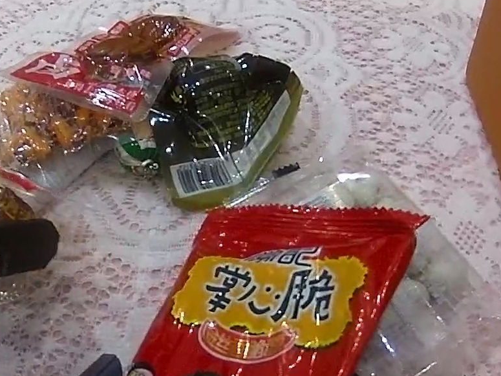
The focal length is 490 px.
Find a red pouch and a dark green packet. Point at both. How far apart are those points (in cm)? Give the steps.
Red pouch: pixel (241, 370), depth ≈ 11.8 cm
Dark green packet: pixel (223, 113), depth ≈ 21.6 cm
Offset in the image plane ≈ 9.2 cm
Depth offset = 21.6 - 11.8 = 9.8 cm
Distance = √(offset in the image plane² + depth offset²) = √(9.2² + 9.8²) = 13.4 cm
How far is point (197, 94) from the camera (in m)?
0.215
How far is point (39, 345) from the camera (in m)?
0.184
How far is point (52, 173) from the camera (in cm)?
21.9
